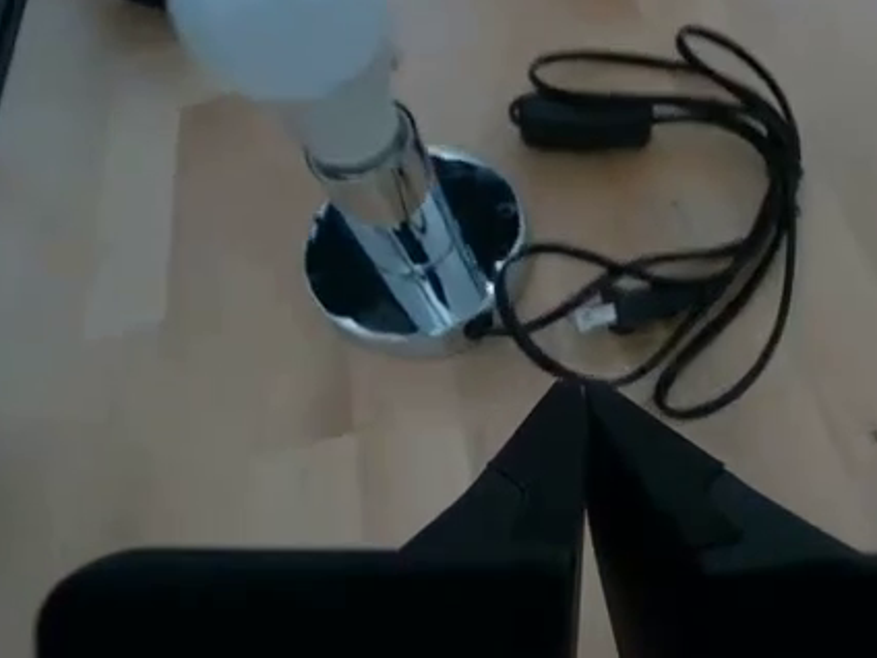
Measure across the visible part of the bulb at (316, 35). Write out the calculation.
Physical size ~ 5.4 cm
Opposite edges: (186, 48), (388, 28)
Apparent size = sqrt((388 - 186)**2 + (48 - 28)**2) = 203 px
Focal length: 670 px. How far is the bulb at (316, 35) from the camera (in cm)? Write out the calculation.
Distance = focal length * physical size / apparent size = 670 * 5.4 / 203 = 17.8 cm
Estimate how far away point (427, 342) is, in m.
0.277
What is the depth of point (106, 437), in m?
0.287
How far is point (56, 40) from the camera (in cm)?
43.5
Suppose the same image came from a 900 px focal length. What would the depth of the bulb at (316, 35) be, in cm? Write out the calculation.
Distance = focal length * physical size / apparent size = 900 * 5.4 / 203 = 23.9 cm
